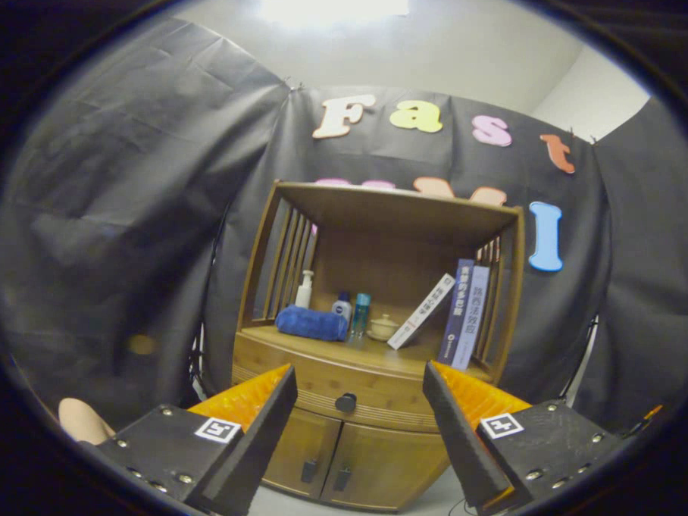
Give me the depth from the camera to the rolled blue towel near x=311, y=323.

21.9 in

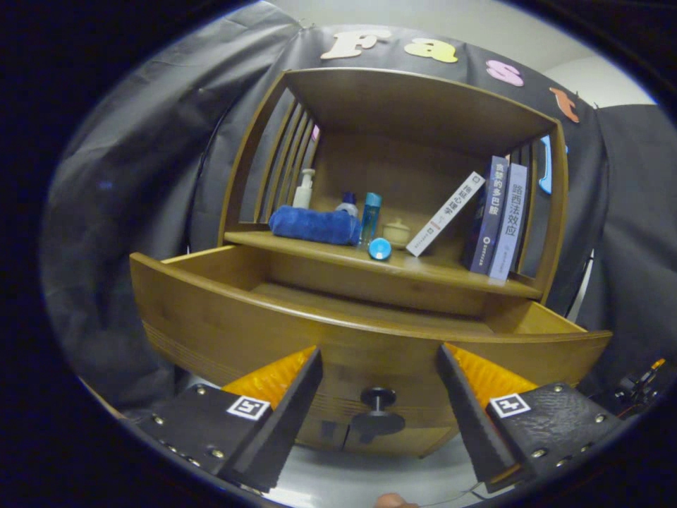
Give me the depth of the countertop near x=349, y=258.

12.7 in

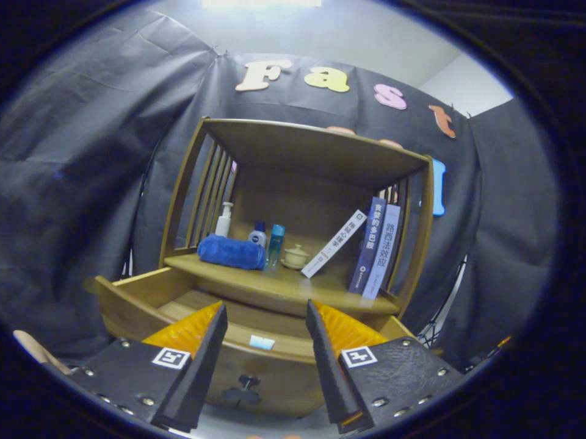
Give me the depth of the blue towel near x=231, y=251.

18.1 in

